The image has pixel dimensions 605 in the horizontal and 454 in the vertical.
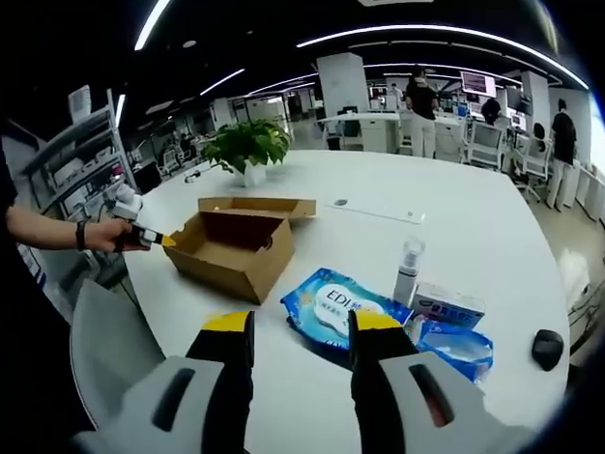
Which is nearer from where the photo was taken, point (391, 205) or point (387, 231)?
point (387, 231)

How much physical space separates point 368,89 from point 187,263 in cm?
638.4

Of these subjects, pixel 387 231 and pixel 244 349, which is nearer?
pixel 244 349

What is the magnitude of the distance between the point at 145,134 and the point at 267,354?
6.868 m

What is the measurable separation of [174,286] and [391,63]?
6.827 metres

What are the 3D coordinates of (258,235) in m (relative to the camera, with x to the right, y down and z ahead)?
(-0.105, 0.020, 0.482)

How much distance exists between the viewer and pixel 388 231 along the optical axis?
0.458m

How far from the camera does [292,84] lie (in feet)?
17.190

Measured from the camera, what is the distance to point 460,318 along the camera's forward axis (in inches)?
7.81

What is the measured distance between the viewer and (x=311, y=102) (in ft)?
17.749

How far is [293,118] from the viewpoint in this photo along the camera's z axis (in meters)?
5.706

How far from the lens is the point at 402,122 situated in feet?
7.969

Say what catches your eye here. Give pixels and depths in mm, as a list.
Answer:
- small carton [448,304]: 208 mm
- potted plant [246,147]: 736 mm
- crumpled blue wrapper [455,345]: 163 mm
- blue wipes pack [336,309]: 276 mm
- small bottle [408,269]: 243 mm

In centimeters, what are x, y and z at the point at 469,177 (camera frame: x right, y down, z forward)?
(69.0, -20.1, 61.5)

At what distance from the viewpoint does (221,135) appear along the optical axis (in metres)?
0.687

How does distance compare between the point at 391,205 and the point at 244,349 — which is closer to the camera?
the point at 244,349

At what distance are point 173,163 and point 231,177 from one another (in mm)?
5121

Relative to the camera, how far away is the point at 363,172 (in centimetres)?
78.8
